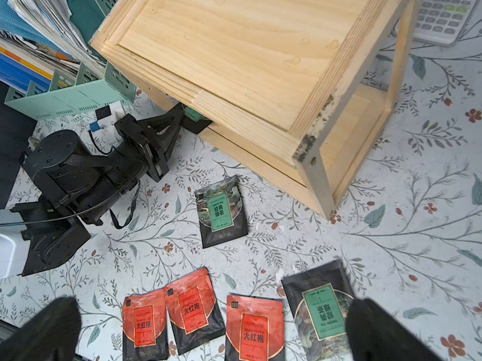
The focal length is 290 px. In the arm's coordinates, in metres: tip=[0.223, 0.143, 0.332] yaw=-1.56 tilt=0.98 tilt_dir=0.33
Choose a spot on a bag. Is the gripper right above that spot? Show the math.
Bag: pixel (255, 317)
Where the gripper would land: (324, 301)
Offset right in the picture ≈ -0.091 m
Offset up in the picture ≈ -0.019 m
Picture right, in the arm's axes = (cos(yaw), sin(yaw)) = (cos(-1.56), sin(-1.56)) = (0.011, -1.000)
Picture up, in the arm's axes = (-sin(yaw), cos(yaw)) = (1.000, 0.011)
Move = offset right * picture right + offset up * picture up = -0.091 * (0.011, -1.000) + (-0.019) * (1.000, 0.011) = (-0.020, 0.091) m
Goal = tip + move = (0.223, 0.143) + (-0.020, 0.091) = (0.203, 0.234) m
Length of the move = sqrt((-0.020)^2 + 0.091^2) = 0.093 m
Lined up (within 0.02 m)? 0.093 >= 0.02, so no
